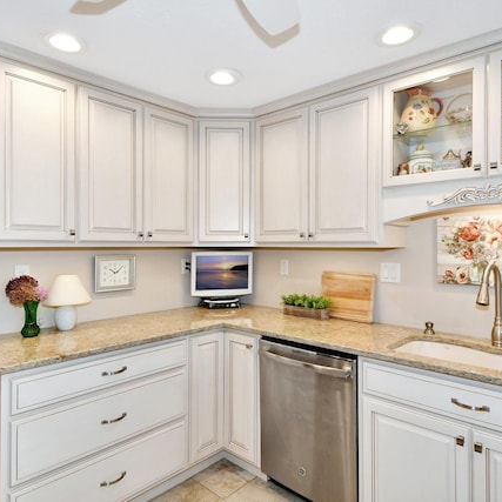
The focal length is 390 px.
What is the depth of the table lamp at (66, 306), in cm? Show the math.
Opposite edges: (82, 282), (55, 322)
Real span ~ 27.0 cm
Span in the image = sqrt((82 - 55)**2 + (322 - 282)**2) = 48 px
Distance from the camera = focal length * real span / span in the image = 390 * 27.0 / 48 = 219.4 cm
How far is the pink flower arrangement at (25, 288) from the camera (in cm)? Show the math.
Opposite edges: (4, 291), (46, 291)
Real span ~ 21.1 cm
Span in the image = 46 - 4 = 42 px
Distance from the camera = focal length * real span / span in the image = 390 * 21.1 / 42 = 195.9 cm
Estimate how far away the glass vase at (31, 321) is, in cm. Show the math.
Opposite edges: (30, 300), (30, 337)
Real span ~ 19.1 cm
Span in the image = 337 - 300 = 37 px
Distance from the camera = focal length * real span / span in the image = 390 * 19.1 / 37 = 201.3 cm
